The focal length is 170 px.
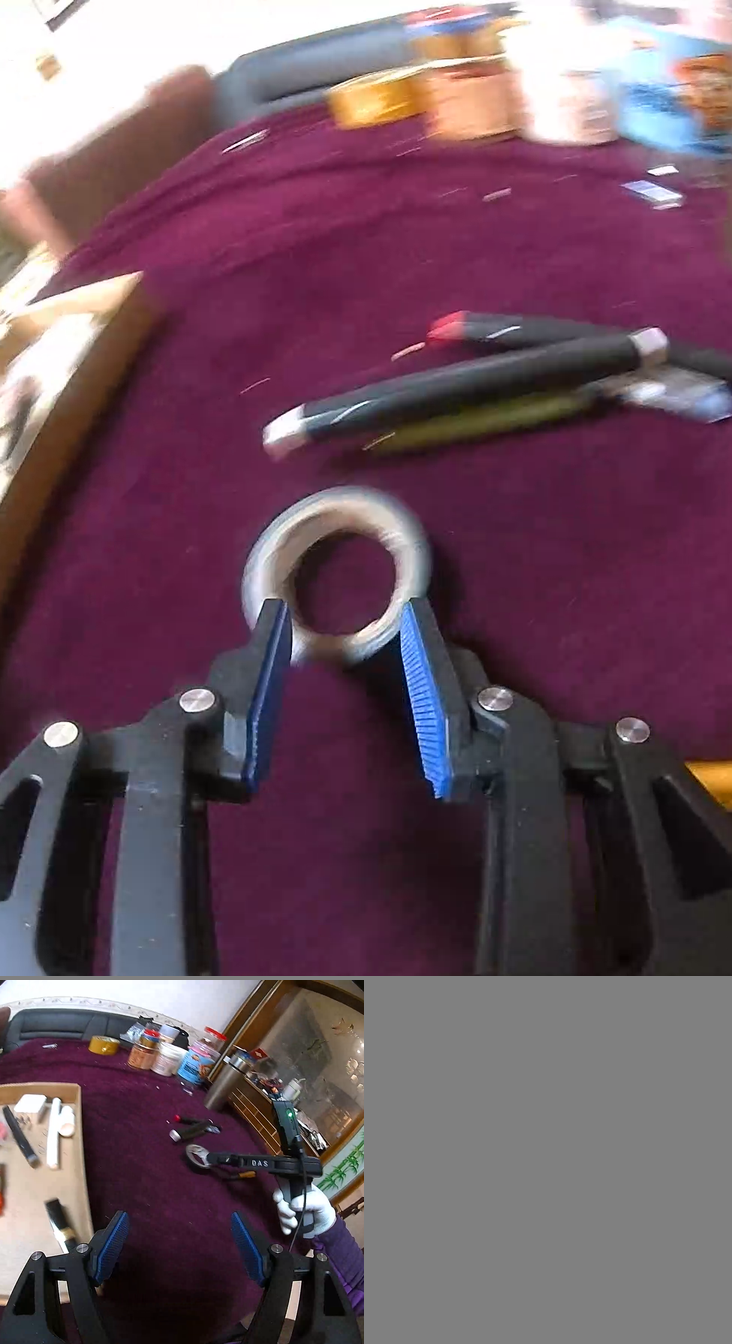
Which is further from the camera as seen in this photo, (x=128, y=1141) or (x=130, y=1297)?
(x=128, y=1141)

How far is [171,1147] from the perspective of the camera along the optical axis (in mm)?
298

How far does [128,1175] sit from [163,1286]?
0.142 meters

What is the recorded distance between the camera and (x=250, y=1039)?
3.923 ft

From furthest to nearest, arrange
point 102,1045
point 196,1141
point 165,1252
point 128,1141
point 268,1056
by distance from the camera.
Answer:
1. point 268,1056
2. point 102,1045
3. point 196,1141
4. point 128,1141
5. point 165,1252

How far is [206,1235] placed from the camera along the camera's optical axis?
0.213m

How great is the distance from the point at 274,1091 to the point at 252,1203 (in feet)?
3.351

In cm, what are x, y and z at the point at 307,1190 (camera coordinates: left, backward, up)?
(-16.8, -18.3, -3.6)

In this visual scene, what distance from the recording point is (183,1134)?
31.9 centimetres

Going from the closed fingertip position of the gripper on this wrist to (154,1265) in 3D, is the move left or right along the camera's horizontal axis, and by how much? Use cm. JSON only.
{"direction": "left", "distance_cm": 2.5}

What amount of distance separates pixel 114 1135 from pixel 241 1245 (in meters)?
0.232

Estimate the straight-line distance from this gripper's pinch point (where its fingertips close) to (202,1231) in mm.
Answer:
104

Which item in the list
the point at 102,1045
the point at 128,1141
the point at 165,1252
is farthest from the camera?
the point at 102,1045

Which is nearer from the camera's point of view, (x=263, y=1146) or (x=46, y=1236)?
(x=46, y=1236)

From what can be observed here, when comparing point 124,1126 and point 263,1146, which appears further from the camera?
point 263,1146

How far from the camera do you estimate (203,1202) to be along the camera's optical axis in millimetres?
248

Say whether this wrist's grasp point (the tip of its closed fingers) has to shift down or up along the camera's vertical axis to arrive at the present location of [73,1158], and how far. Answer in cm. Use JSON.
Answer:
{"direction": "up", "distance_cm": 4.6}

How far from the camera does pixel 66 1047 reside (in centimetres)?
38.8

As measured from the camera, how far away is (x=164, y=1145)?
0.957 feet

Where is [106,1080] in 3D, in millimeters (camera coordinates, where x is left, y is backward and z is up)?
(176, -345, 193)

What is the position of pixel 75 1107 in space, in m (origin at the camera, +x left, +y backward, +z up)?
(0.165, -0.222, 0.087)

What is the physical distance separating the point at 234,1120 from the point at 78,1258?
577mm

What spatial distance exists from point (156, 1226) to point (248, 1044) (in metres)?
1.705

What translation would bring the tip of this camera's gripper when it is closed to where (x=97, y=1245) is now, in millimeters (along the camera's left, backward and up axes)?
(39, 59, -1)

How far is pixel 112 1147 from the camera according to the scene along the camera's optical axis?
233 mm

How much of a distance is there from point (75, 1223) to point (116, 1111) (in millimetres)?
215

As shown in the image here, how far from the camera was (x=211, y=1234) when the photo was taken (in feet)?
0.713
